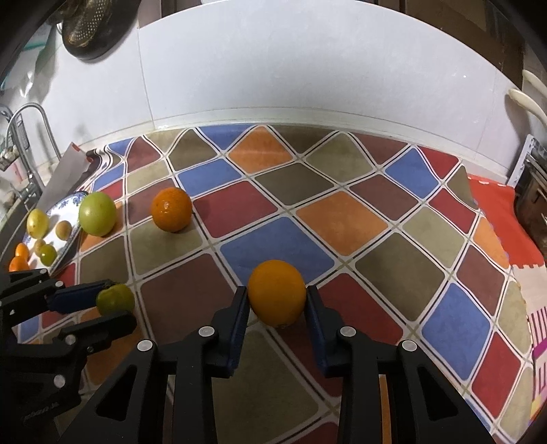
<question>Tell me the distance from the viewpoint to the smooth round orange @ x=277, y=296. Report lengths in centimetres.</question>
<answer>10.5 cm.</answer>
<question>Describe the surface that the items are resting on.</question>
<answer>The items are on a countertop covered in multicolored tiles laid in a diagonal pattern.</answer>
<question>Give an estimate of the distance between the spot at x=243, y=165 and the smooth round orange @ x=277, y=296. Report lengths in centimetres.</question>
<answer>20.4 cm.</answer>
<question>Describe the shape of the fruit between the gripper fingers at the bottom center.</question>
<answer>It is round, almost like a ball.</answer>
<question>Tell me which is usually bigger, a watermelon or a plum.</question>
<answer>A watermelon</answer>
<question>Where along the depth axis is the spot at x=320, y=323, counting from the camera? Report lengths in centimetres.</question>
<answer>8.7 cm.</answer>
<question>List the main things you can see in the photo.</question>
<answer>There are several round fruits, a plate, a faucet, a hanging pan, a tiled counter and black robot grippers.</answer>
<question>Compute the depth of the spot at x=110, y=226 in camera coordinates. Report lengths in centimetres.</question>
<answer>17.8 cm.</answer>
